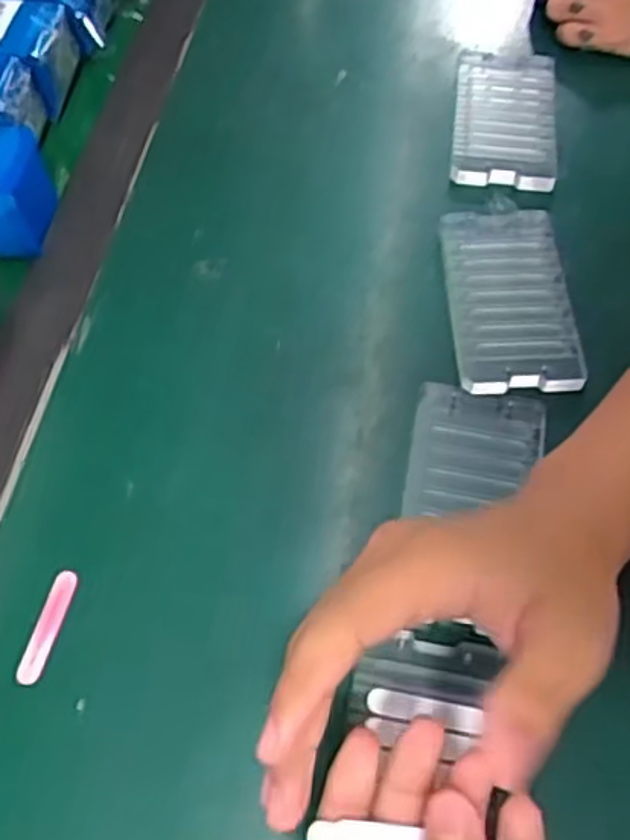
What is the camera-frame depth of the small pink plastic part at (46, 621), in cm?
39.7
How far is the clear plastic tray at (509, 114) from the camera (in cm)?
59.5
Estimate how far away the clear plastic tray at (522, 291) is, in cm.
50.2
